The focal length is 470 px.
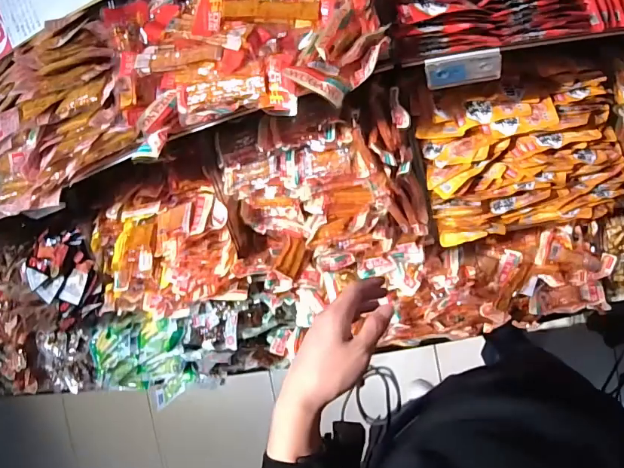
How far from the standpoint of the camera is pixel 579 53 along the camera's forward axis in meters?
0.54

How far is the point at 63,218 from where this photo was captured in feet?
2.61

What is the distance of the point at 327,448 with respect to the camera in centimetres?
40.8

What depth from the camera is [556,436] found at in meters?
0.31

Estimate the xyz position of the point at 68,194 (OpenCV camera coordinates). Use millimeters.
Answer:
(-470, -80, 803)

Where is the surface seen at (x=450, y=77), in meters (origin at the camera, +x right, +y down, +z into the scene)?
(0.142, -0.168, 0.458)

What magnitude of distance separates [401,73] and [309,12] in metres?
0.19

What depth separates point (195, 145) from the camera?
2.289 ft

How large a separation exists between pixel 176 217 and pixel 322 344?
40.5 cm

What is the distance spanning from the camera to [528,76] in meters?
0.56

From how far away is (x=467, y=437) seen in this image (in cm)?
36.8

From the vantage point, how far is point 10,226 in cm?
81.8

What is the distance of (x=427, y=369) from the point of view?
1.43 m

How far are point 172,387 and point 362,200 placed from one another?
667mm

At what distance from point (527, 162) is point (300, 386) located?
0.41 metres

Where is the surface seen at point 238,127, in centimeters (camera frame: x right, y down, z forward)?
(-11.3, -16.1, 68.6)
